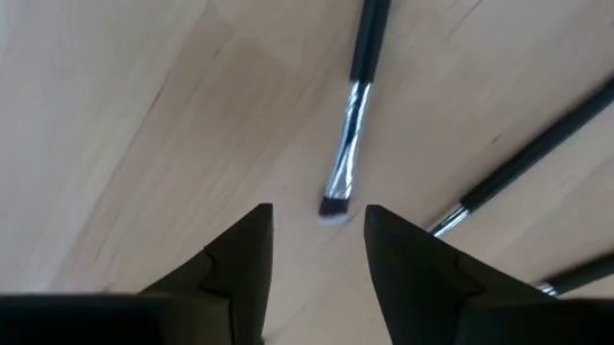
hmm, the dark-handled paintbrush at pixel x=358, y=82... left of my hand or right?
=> To reach the dark-handled paintbrush at pixel x=358, y=82, the hand has to go right.
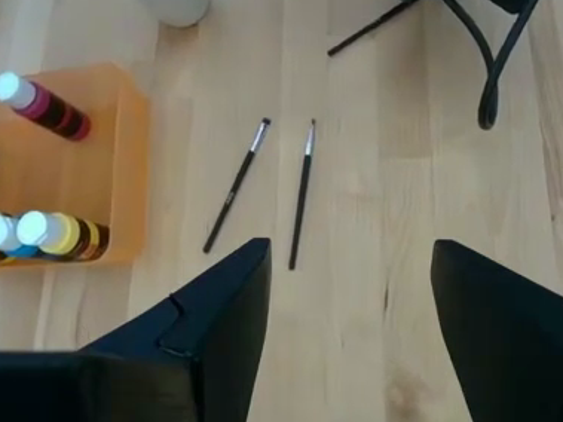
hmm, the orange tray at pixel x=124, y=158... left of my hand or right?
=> To reach the orange tray at pixel x=124, y=158, the hand has to go left.
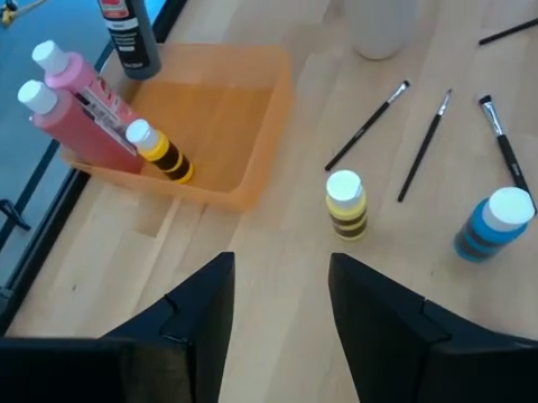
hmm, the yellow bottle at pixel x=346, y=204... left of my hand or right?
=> To reach the yellow bottle at pixel x=346, y=204, the hand has to go right.
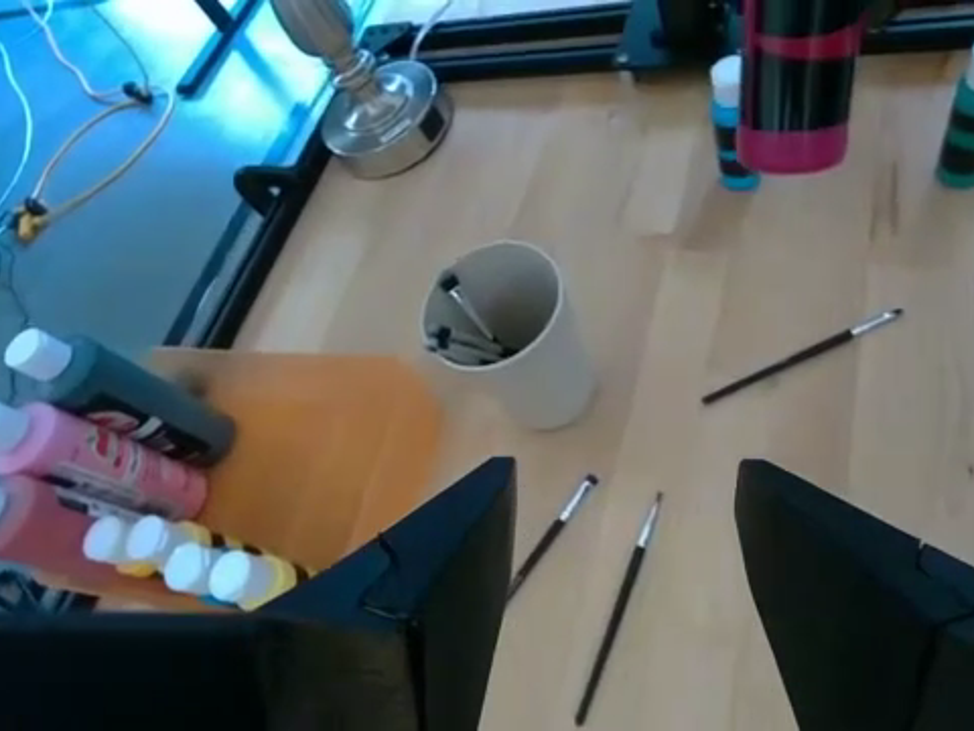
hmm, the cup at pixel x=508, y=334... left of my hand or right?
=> To reach the cup at pixel x=508, y=334, the hand has to go left.
